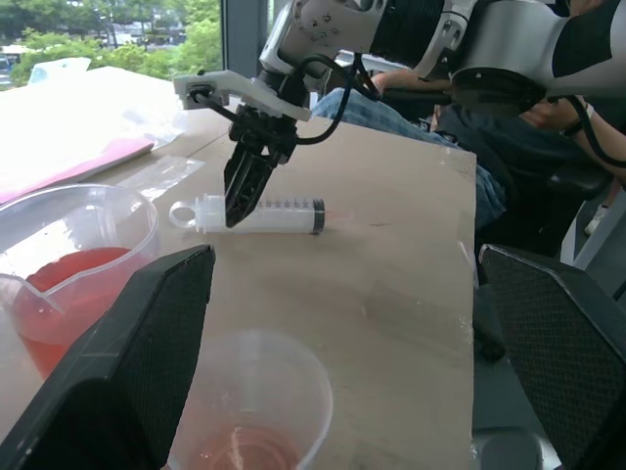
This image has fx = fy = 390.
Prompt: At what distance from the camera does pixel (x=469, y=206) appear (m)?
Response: Approximately 0.517 m.

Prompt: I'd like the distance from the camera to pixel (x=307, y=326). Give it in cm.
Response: Depth: 31.6 cm.

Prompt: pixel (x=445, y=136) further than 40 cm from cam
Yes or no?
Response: yes

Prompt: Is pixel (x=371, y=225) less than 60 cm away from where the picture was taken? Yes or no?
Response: yes

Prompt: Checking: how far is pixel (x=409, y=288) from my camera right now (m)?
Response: 0.371 m from the camera.

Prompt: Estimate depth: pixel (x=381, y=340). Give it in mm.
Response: About 314 mm from the camera.

